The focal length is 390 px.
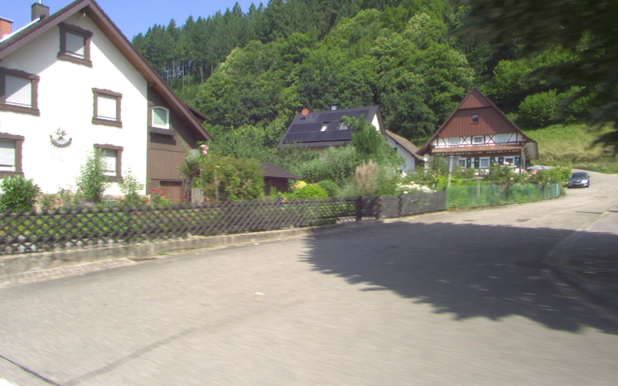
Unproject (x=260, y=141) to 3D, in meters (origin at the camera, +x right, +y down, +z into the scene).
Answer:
(-5.57, -5.68, 44.37)

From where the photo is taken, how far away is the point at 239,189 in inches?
522

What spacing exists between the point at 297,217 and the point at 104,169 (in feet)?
36.2

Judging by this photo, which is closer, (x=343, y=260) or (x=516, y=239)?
(x=343, y=260)

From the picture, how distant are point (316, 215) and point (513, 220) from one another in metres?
7.44

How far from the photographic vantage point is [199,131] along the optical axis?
69.9ft

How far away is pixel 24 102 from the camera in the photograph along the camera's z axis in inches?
596

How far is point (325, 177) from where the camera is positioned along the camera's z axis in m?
22.5

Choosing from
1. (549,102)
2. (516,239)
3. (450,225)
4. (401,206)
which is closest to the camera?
(516,239)

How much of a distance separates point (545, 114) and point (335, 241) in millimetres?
75801

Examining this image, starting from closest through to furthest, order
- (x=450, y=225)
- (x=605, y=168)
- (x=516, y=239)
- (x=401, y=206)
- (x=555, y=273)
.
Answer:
(x=555, y=273) < (x=516, y=239) < (x=450, y=225) < (x=401, y=206) < (x=605, y=168)

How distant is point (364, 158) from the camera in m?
20.8

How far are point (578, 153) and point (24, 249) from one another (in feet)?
223

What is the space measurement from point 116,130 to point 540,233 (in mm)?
17512

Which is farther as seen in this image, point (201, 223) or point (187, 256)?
point (201, 223)

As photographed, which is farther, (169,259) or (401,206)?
(401,206)

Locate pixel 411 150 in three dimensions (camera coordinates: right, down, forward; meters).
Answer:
(14.08, -5.59, 54.95)

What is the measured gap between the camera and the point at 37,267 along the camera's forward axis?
7140 mm

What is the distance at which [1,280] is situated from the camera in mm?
6538

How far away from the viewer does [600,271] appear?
20.0ft

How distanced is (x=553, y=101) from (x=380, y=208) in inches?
2856

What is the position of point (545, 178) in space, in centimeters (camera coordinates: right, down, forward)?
(1558, -91, 2681)

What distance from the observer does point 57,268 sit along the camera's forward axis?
728cm
